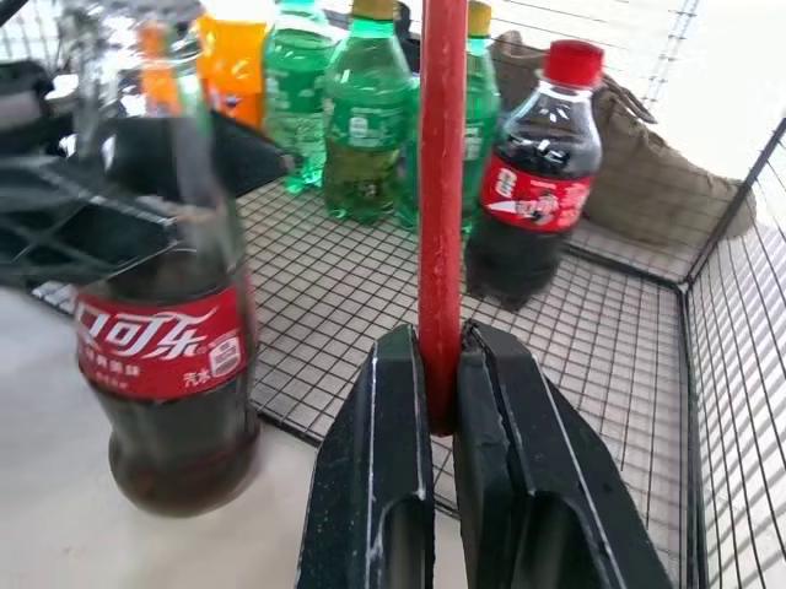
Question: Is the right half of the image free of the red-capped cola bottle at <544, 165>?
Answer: No

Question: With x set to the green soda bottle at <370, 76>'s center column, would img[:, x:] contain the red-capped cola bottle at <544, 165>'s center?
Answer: Yes

